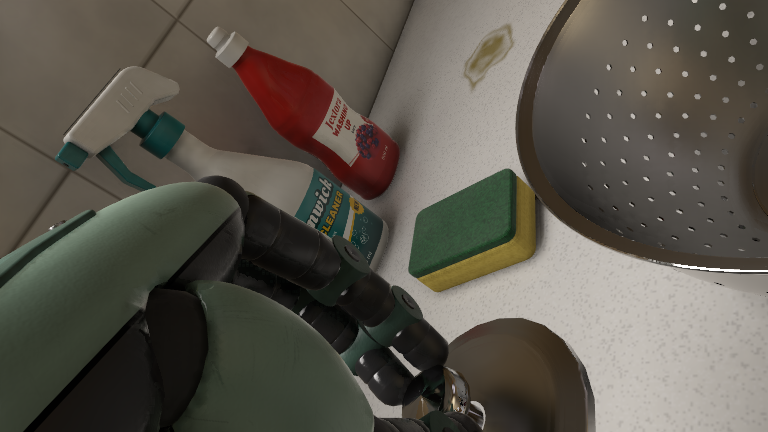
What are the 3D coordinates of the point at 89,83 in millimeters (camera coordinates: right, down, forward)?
(-266, -120, 517)

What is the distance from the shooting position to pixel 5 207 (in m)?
0.45

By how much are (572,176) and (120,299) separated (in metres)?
0.23

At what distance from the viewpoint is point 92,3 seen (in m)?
0.54

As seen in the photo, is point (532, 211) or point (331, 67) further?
point (331, 67)

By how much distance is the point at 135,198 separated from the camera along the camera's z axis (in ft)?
0.32

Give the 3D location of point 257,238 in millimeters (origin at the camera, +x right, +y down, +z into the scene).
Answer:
(-27, 5, 124)

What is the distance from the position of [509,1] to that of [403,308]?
0.57 metres

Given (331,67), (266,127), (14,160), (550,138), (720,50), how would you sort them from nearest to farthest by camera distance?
(550,138) < (720,50) < (14,160) < (266,127) < (331,67)

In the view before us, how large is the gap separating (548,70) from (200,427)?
0.26m

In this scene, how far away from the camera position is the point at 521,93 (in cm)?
28.5

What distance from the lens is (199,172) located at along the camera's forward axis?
451 millimetres

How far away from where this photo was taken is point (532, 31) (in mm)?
565

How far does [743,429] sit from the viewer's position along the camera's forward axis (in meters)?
0.25

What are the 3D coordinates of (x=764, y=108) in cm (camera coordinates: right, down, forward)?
(20.1, -5.7, 30.1)

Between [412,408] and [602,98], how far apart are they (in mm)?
222

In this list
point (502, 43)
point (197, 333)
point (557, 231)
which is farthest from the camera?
point (502, 43)

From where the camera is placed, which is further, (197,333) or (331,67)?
(331,67)

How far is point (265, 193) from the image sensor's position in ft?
1.54

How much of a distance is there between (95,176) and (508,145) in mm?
361

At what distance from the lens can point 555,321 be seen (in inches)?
13.84
